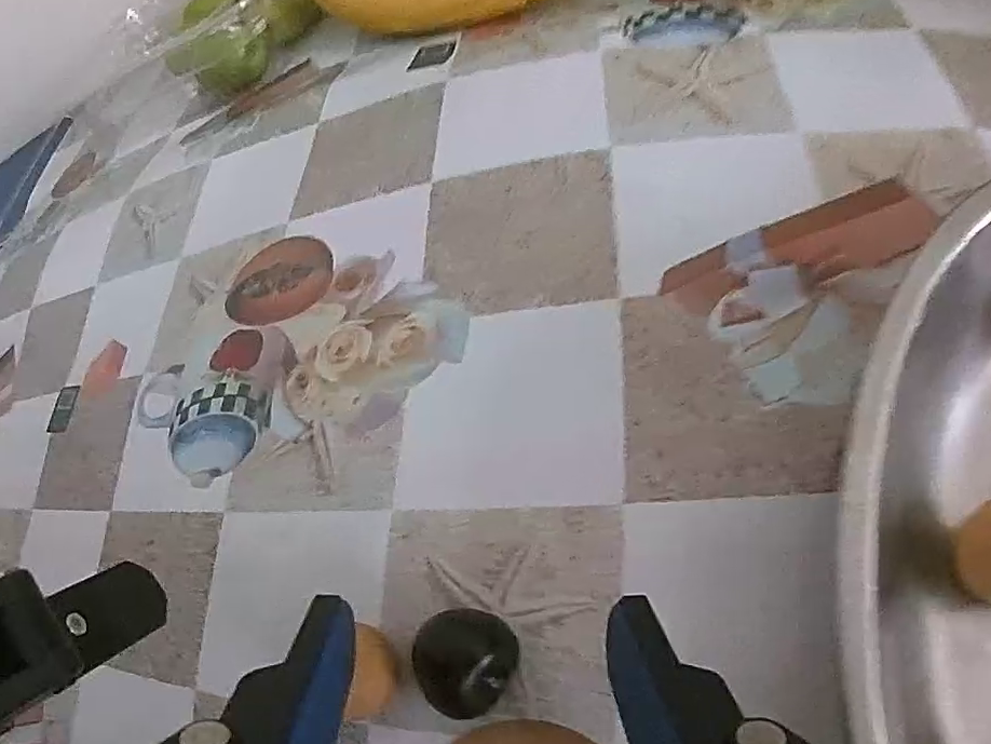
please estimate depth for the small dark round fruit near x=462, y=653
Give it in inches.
about 5.8 in
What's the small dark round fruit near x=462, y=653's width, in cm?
about 2.4 cm
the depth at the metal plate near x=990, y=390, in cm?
about 13.3 cm
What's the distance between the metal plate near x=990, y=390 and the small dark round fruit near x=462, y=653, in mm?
about 150 mm
